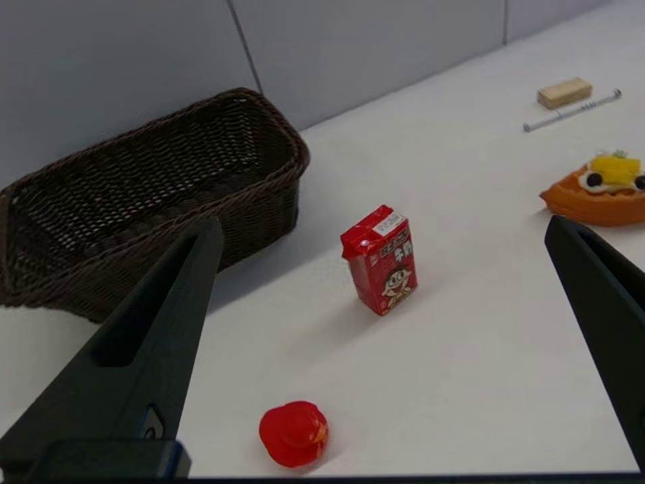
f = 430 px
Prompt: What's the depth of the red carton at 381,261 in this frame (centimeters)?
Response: The camera is 34.1 cm from the red carton at 381,261.

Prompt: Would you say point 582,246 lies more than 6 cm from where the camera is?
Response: Yes

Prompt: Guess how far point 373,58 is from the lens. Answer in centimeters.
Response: Roughly 61.0 cm from the viewpoint.

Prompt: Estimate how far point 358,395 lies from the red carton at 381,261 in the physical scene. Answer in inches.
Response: I'd say 4.2 in.

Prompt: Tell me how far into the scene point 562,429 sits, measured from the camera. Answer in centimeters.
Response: I'd say 28.2 cm.

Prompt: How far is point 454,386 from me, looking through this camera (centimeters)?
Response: I'd say 32.2 cm.

